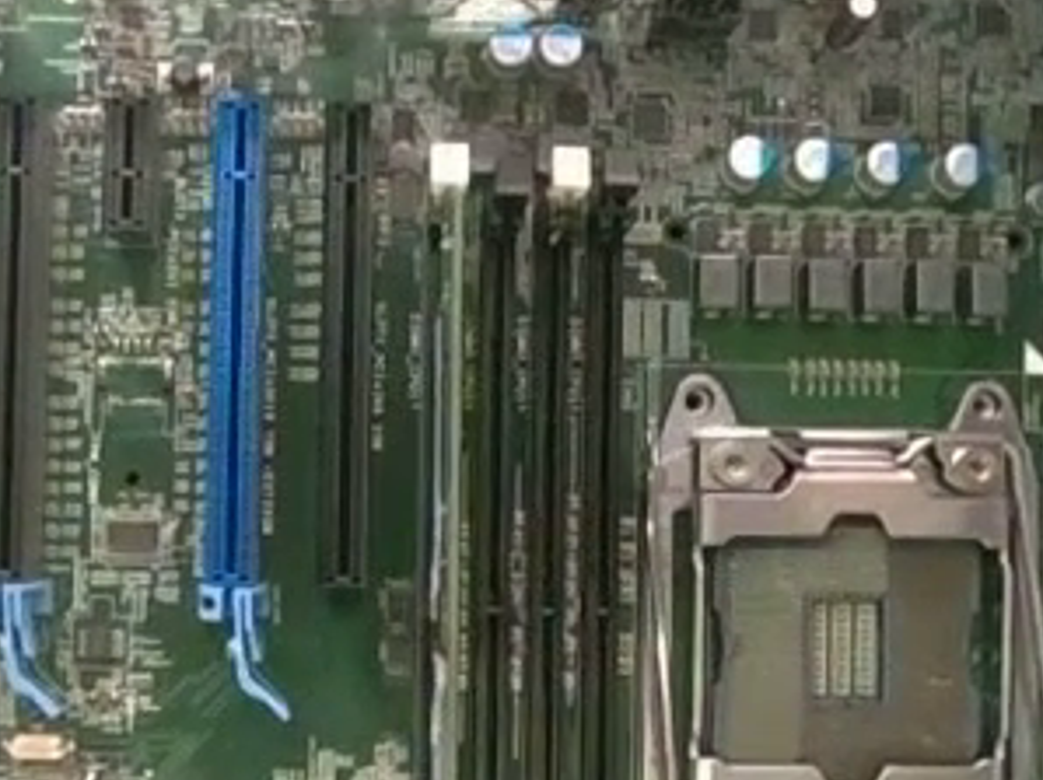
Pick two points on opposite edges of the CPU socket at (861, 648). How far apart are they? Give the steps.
Physical span ≈ 7.7 cm
Endpoints: (642, 648), (1041, 648)
Span in pixels = 1041 - 642 = 399 px
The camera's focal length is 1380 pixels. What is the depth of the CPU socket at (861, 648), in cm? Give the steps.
Distance from the camera = focal length × physical span / span in pixels = 1380 × 7.7 / 399 = 26.6 cm
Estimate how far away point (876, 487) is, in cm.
25.6
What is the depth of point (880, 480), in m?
0.256
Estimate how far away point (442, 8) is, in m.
0.265
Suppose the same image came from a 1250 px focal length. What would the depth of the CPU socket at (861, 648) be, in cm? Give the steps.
Distance from the camera = focal length × physical span / span in pixels = 1250 × 7.7 / 399 = 24.1 cm
